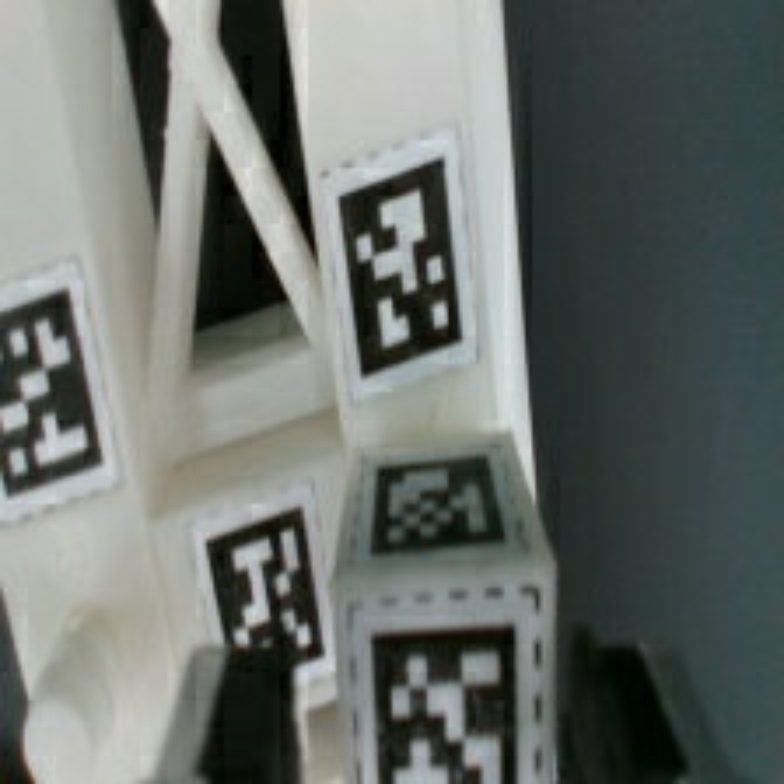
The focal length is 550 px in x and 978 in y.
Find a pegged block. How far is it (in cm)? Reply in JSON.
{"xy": [446, 579], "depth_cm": 7.7}
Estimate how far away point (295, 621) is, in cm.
11.5
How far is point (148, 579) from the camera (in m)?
0.111
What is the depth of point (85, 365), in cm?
10.4
